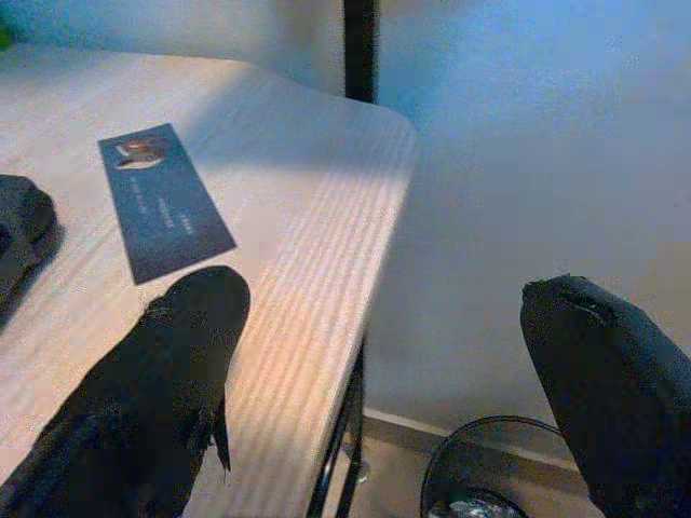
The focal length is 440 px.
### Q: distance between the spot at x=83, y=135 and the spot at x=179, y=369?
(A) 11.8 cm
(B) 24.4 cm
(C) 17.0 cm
B

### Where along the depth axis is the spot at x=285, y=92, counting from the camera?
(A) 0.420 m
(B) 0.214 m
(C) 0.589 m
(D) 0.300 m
D

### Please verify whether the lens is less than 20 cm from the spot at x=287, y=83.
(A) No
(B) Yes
A

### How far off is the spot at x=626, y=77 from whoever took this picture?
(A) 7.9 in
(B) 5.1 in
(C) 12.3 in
C

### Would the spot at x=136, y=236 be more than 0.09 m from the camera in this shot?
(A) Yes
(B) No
A

